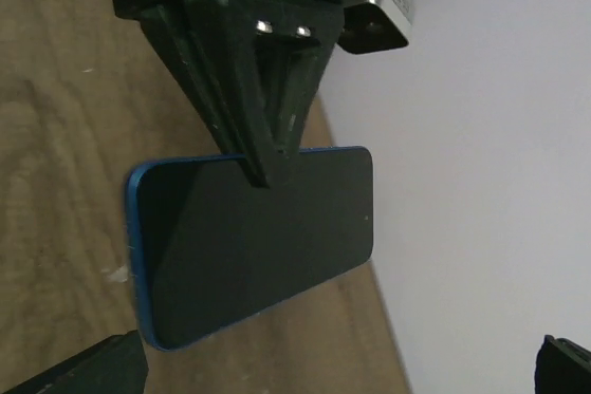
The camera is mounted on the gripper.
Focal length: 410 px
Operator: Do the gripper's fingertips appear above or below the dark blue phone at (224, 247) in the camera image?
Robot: below
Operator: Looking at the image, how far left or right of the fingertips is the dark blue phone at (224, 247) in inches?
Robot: left by 1.8 inches
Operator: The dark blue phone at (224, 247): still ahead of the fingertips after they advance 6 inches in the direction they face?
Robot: nope
